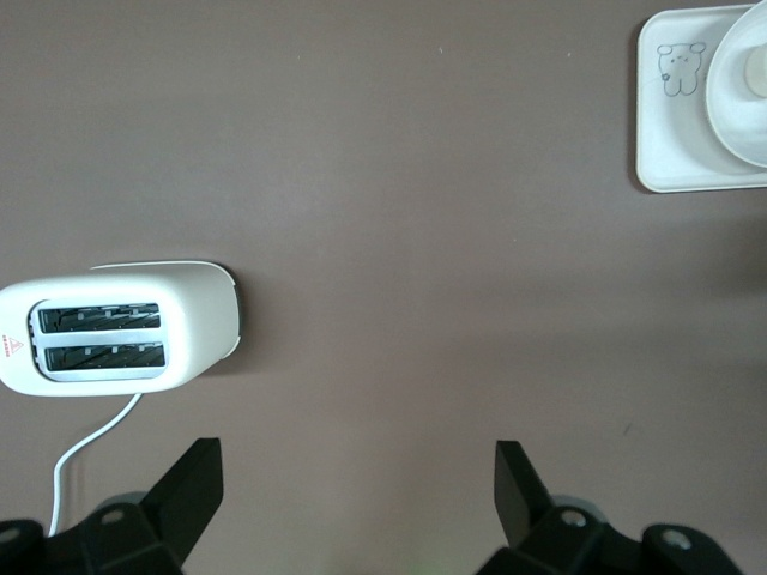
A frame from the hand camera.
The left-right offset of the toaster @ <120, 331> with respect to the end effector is 28 centimeters to the left.
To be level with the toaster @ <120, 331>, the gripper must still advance 34 centimeters.
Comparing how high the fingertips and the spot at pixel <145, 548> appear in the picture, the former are higher.
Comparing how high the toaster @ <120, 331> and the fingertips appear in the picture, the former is higher.
